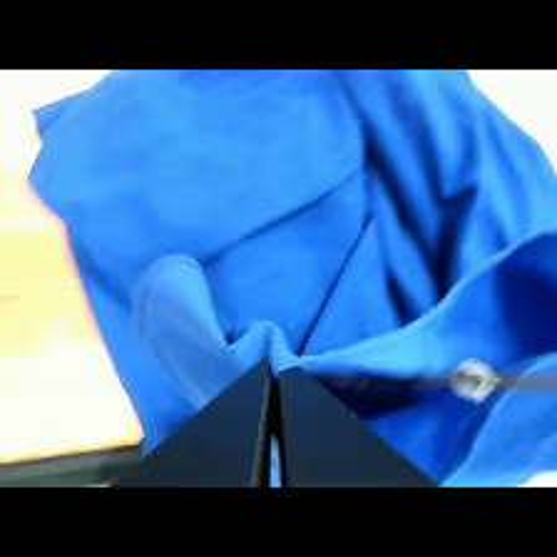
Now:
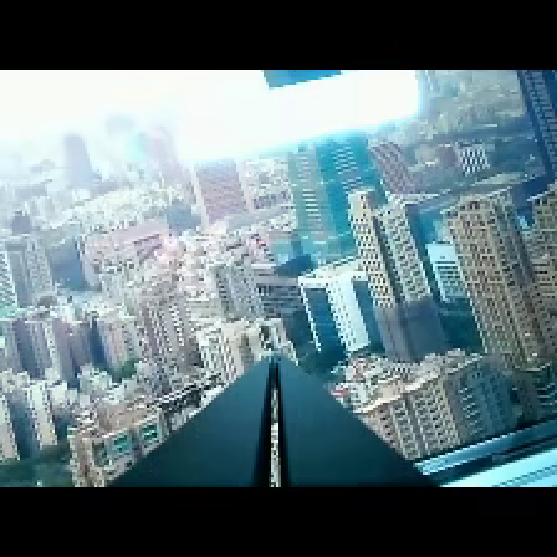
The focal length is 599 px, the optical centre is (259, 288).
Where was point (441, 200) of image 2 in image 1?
out of view
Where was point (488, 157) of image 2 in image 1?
out of view
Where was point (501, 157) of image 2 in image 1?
out of view
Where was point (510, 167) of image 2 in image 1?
out of view
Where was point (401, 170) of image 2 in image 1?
out of view
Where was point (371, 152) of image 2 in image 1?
out of view
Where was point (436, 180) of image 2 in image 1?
out of view
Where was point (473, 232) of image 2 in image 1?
out of view
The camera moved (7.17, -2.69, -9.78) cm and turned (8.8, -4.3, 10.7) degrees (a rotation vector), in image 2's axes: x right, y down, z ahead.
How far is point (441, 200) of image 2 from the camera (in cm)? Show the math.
In image 1: out of view, so can't triangulate
Estimated depth ~ 50.3 cm
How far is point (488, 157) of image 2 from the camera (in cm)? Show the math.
In image 1: out of view, so can't triangulate
Estimated depth ~ 51.4 cm
